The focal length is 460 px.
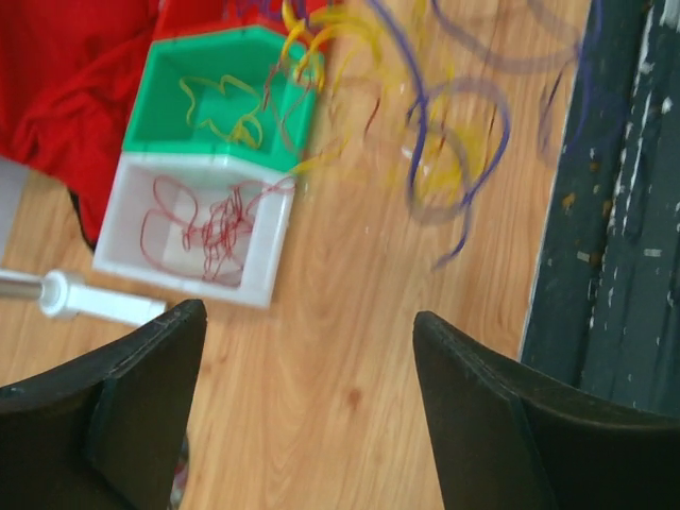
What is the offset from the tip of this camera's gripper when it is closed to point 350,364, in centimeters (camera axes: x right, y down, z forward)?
(1.9, 7.3, 23.9)

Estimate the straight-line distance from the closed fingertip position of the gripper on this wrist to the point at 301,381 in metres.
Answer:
0.27

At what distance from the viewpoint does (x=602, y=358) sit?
31.6cm

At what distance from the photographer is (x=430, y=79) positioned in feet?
1.35

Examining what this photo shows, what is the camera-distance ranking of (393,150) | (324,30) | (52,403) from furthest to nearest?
(324,30) → (393,150) → (52,403)

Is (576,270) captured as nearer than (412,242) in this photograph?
Yes

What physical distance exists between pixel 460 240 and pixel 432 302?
5.4cm

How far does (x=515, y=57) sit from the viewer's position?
15.06 inches

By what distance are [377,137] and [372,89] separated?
50 mm

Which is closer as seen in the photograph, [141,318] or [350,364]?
[350,364]

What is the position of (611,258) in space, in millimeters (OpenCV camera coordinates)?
(186, 3, 326)

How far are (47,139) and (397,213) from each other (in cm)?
44.9

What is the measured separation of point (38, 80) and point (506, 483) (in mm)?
670

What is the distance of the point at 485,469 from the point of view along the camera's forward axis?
9.0cm

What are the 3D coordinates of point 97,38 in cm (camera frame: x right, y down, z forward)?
(-29.2, -26.1, 53.2)

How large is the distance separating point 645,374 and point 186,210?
16.95 inches

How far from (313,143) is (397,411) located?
0.26 m

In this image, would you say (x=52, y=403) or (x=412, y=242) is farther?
(x=412, y=242)

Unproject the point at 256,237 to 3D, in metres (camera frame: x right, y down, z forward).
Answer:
(-0.074, -0.015, 0.399)

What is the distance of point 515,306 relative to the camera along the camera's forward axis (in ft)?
1.13

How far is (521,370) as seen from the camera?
0.10m

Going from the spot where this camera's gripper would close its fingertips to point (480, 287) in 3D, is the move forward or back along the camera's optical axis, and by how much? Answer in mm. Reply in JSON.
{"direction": "forward", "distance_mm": 209}

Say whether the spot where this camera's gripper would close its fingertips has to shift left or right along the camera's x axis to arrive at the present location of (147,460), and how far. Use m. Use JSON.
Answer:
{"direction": "left", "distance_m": 0.033}

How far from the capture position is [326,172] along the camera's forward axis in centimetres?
43.5

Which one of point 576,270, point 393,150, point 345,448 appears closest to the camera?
point 576,270

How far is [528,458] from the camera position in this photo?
2.87 inches

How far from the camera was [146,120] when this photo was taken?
457 mm
